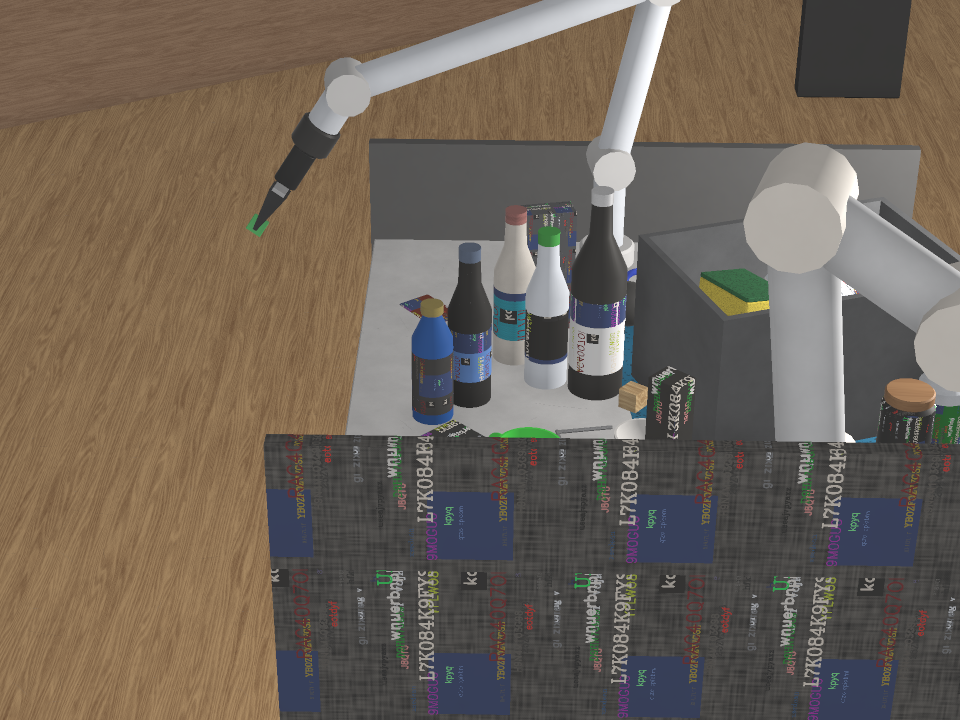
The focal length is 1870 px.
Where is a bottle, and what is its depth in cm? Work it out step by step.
Pixel: (546, 316)
Edges: (525, 307), (568, 308)
Size in pixels = sqrt((568 - 525)^2 + (308 - 307)^2) = 43 px
Real size ≈ 5.9 cm
Distance = focal length * real size / size in pixels = 1870 * 5.9 / 43 = 256.6 cm
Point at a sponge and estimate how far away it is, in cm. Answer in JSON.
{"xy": [735, 290], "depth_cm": 245.0}
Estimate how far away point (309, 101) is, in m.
5.754
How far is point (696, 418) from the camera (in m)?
2.459
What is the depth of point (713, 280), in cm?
248.6
